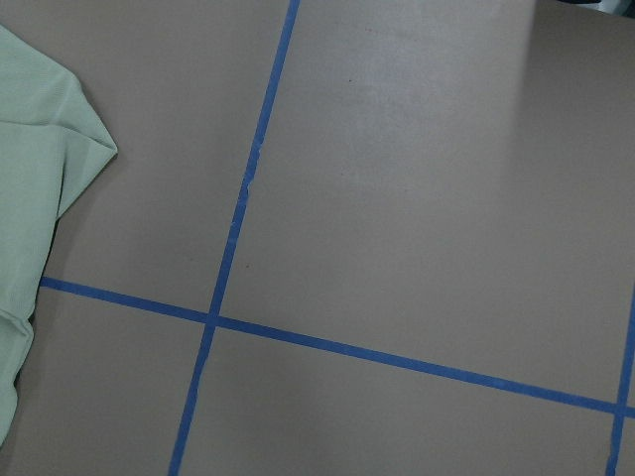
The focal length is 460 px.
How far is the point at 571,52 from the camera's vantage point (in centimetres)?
47.5

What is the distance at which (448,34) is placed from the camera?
47.6cm

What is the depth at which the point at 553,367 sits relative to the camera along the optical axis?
1.442 ft

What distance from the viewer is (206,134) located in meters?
0.459

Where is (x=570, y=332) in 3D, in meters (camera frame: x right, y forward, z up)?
(0.243, 0.443, -0.093)

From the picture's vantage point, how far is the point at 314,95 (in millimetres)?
466

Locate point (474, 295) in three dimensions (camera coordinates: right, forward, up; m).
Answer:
(0.152, 0.446, -0.057)

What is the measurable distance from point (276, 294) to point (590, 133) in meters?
0.357

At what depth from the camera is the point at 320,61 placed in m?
0.470

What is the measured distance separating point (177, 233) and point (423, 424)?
0.298 m

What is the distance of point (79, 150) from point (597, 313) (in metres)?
0.530

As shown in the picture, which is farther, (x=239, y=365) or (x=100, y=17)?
(x=100, y=17)

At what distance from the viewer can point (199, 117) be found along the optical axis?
18.16 inches

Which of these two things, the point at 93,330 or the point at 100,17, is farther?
the point at 100,17

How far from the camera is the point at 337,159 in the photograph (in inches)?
18.06

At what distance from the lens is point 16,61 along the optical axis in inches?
18.30

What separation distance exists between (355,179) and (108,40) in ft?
0.955

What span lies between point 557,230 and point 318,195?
0.238 metres

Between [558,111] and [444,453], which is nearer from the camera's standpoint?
[444,453]

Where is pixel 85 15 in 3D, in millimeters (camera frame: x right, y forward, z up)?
(-240, 472, 228)

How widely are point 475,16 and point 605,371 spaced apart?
1.244 feet
